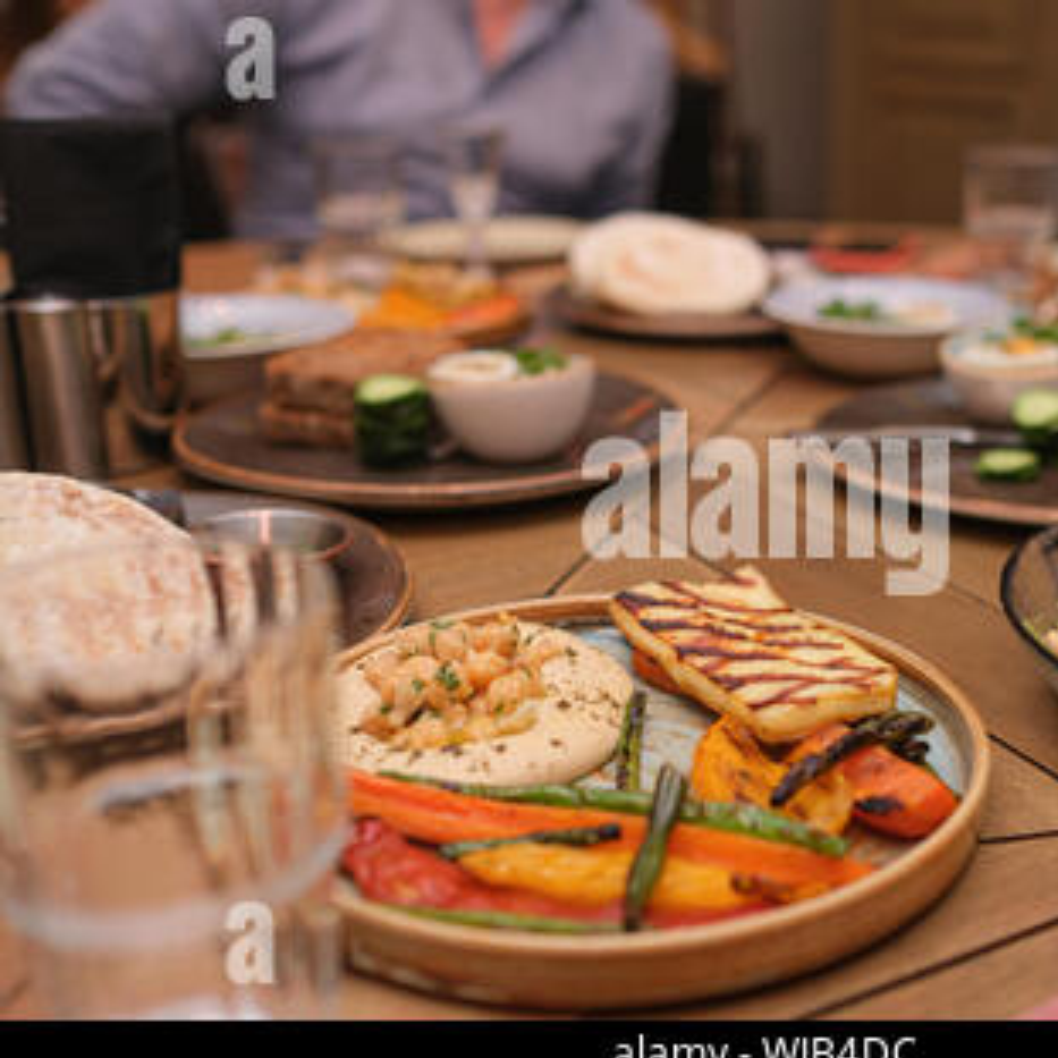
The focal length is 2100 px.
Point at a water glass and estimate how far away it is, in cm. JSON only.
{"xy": [1012, 209], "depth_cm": 171.3}
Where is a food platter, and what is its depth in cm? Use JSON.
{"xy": [692, 944], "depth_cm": 78.0}
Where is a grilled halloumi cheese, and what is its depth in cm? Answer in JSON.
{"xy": [753, 654], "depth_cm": 92.2}
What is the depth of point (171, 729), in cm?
72.6
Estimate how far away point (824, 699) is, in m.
0.882
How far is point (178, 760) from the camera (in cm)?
72.8
